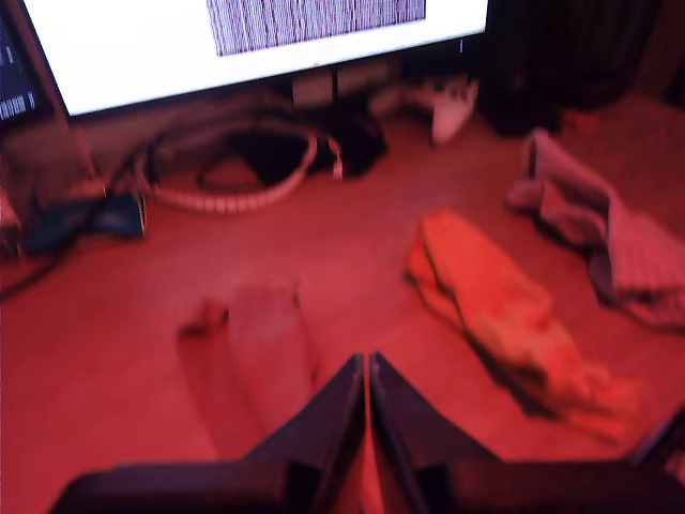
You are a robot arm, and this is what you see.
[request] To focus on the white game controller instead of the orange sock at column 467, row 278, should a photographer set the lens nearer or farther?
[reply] Farther
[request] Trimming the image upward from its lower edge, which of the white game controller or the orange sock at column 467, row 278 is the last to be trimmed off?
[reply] The white game controller
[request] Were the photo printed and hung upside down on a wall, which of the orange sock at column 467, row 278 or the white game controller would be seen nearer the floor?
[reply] The white game controller
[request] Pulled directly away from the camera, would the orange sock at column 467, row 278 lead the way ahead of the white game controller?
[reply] No
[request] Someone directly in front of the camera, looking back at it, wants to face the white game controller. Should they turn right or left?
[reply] Left
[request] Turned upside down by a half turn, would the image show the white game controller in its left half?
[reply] Yes
